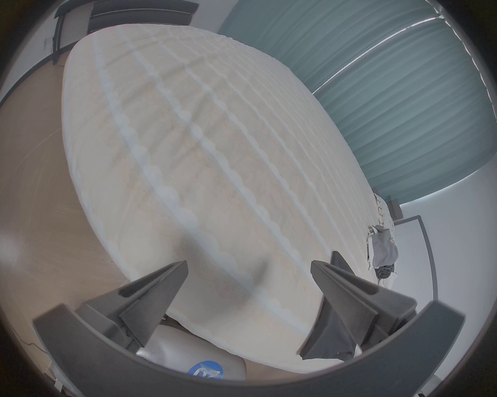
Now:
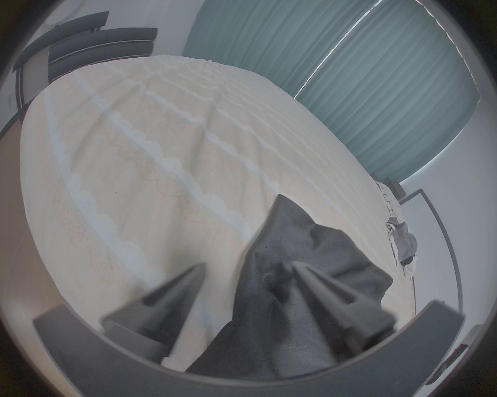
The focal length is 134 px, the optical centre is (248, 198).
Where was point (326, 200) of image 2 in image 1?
[275, 139]
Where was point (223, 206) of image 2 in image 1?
[170, 95]
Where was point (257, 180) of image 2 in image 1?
[206, 95]
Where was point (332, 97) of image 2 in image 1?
[349, 102]
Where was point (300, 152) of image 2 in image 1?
[269, 106]
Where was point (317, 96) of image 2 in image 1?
[335, 97]
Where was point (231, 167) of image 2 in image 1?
[190, 84]
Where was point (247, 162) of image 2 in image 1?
[205, 86]
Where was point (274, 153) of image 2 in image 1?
[236, 92]
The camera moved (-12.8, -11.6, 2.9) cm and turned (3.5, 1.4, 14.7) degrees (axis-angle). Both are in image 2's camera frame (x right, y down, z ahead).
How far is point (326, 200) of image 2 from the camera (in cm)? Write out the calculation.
Match in image 1: (275, 139)
Lens distortion: too large to triangulate
Depth by eye ≈ 22.9 cm
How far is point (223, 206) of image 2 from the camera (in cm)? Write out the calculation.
Match in image 1: (170, 95)
Lens distortion: too large to triangulate
Depth by eye ≈ 12.3 cm
